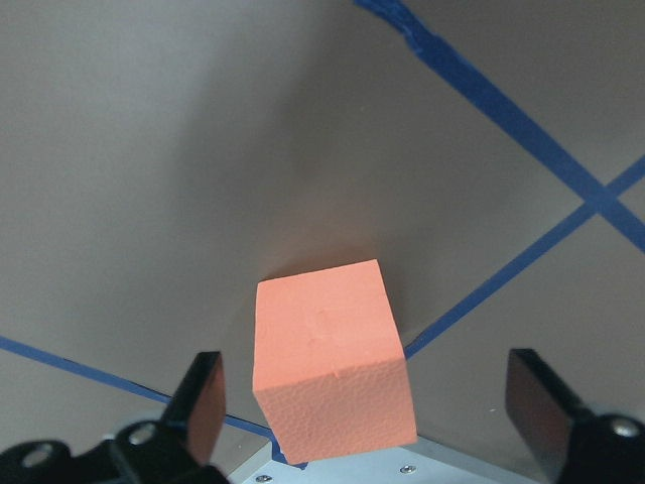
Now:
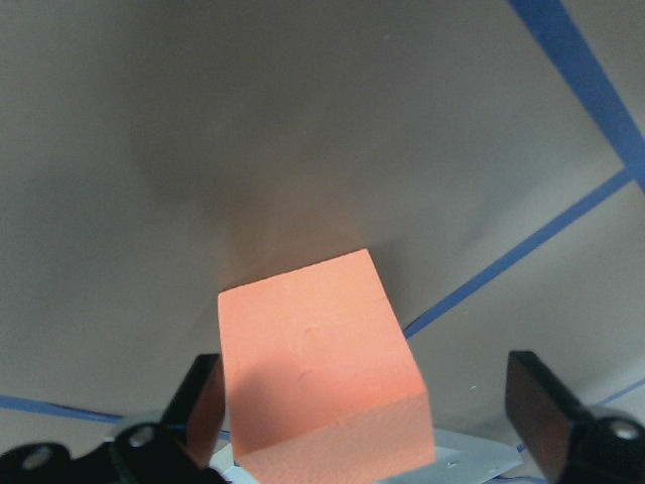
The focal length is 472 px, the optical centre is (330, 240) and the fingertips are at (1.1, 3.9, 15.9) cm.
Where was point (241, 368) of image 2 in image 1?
[268, 334]
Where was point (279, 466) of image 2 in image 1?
[286, 409]
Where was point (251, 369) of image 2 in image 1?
[275, 335]
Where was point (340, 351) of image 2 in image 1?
[344, 327]
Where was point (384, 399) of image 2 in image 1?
[371, 359]
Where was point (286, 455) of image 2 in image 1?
[292, 397]
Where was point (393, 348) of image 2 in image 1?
[384, 328]
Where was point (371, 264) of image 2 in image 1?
[378, 270]
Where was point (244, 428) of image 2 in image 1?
[265, 371]
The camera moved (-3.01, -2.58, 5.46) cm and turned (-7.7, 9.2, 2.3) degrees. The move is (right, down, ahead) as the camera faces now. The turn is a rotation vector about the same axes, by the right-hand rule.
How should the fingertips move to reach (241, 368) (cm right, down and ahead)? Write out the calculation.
In image 1: (268, 334)
Lens distortion: small
Without the rotation = (268, 334) rotated by (7.7, -9.2, -2.3) degrees = (193, 275)
Shift in y = 275 - 368 = -93 px
Pixels from centre = 275 - 240 = 35 px
Depth = (focal length * move down - pixels from centre * move ahead) / shift = (472 * (-2.58) - 35 * 5.46) / (-93) = (-1217.76 - 191.1) / (-93) = -1408.86 / (-93) = 15.1 cm
Right of the camera = (x - centre x) * depth / focal length = (241 - 330) * 15.1 / 472 = -2.8 cm
Down from the camera = (y - centre y) * depth / focal length = (368 - 240) * 15.1 / 472 = 4.1 cm
From the fingertips = (right, down, depth) - fingertips = (-2.8, 4.1, 15.1) - (1.1, 3.9, 15.9) = (-3.9, 0.2, -0.8) cm
Would closing now pinch that exact spot? maybe
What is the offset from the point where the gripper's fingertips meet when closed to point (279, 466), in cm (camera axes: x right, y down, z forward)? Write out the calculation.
In image 1: (286, 409)
Lens distortion: small
Without the rotation = (286, 409) rotated by (7.7, -9.2, -2.3) degrees = (216, 347)
Shift in y = 347 - 466 = -119 px
Pixels from centre = 347 - 240 = 107 px
Depth = (focal length * move down - pixels from centre * move ahead) / shift = (472 * (-2.58) - 107 * 5.46) / (-119) = (-1217.76 - 584.22) / (-119) = -1801.98 / (-119) = 15.1 cm
Right of the camera = (x - centre x) * depth / focal length = (279 - 330) * 15.1 / 472 = -1.6 cm
Down from the camera = (y - centre y) * depth / focal length = (466 - 240) * 15.1 / 472 = 7.2 cm
From the fingertips = (right, down, depth) - fingertips = (-1.6, 7.2, 15.1) - (1.1, 3.9, 15.9) = (-2.7, 3.3, -0.8) cm
Would closing now pinch that exact spot? no
